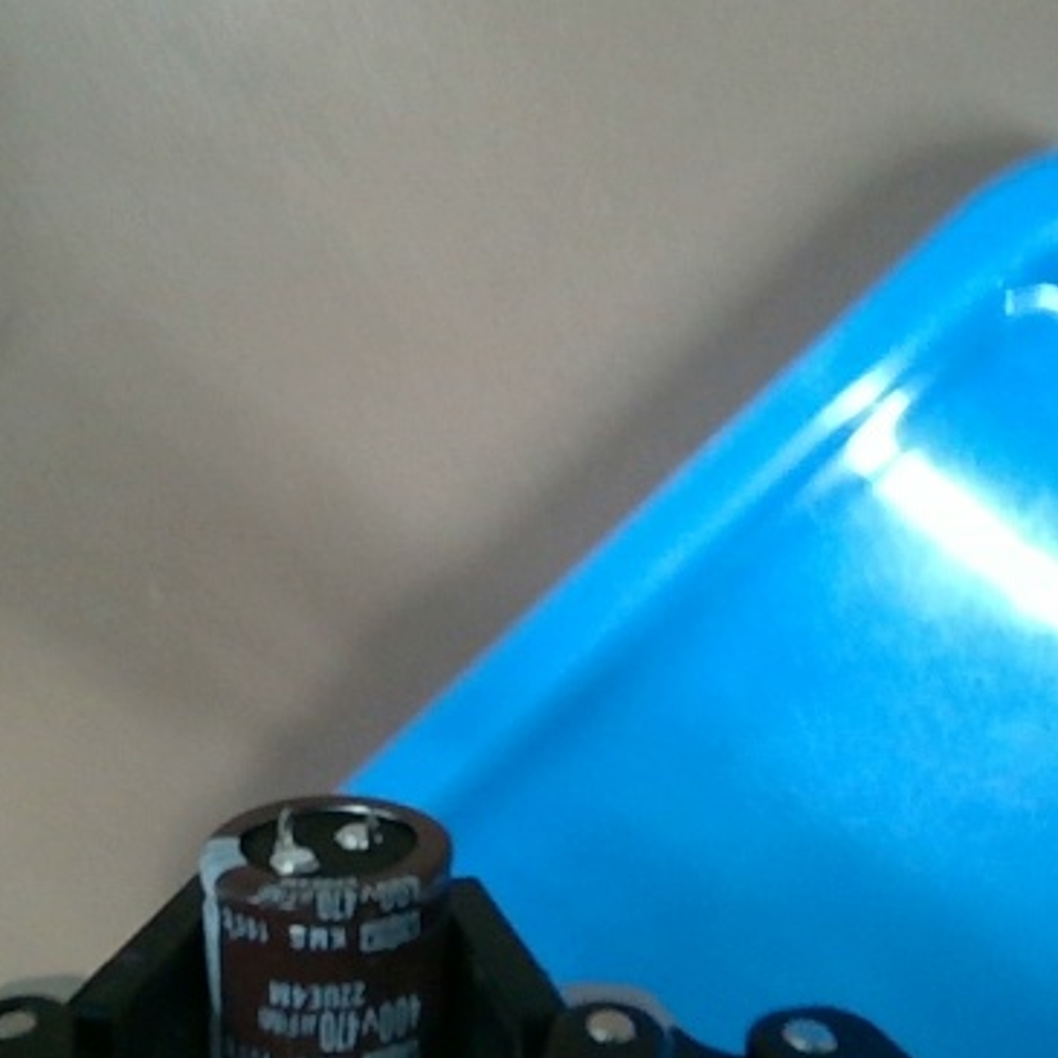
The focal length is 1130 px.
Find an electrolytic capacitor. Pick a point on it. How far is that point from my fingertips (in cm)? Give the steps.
Where the fingertips would meet: pixel (335, 967), depth ~ 16.4 cm
Electrolytic capacitor: pixel (331, 1024), depth ~ 12.4 cm
Ahead = object depth - fingertip depth = 12.4 - 16.4 = -4.0 cm
Right of the fingertips ~ 0.2 cm
Down from the fingertips ~ -0.9 cm
Total distance = sqrt(ahead**2 + right**2 + down**2) = sqrt((-4.0)**2 + 0.2**2 + (-0.9)**2) = 4.1 cm
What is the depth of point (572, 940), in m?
0.254
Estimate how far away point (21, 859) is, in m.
0.269
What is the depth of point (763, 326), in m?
0.227
